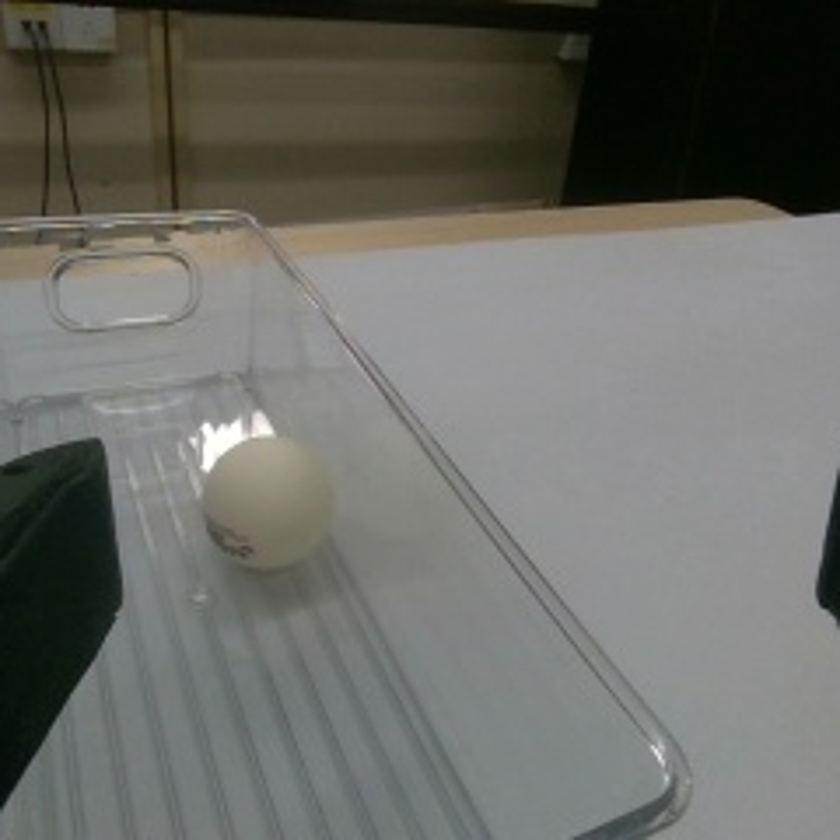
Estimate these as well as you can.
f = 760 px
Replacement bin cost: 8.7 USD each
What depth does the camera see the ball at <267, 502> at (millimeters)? about 228 mm
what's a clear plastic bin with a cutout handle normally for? It's normally used for storing and organizing small items.
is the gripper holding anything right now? No, the jaws are open and nothing is held between them.
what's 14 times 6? It's 84
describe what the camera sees A small off-white ball sits in a clear plastic bin on a white-covered table, with dark gripper fingers at the left and right edges and a wall behind.
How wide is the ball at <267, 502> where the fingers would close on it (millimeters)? about 38 mm
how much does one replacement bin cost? One replacement bin costs 8.7 USD.
